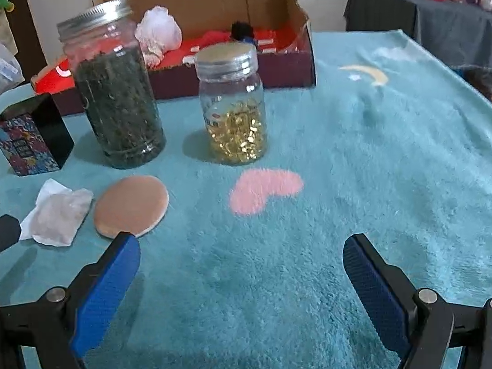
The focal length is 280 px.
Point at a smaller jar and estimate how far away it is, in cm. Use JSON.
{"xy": [233, 106], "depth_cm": 17.7}
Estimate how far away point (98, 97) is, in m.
0.18
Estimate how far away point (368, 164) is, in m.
0.18
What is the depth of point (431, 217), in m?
0.14
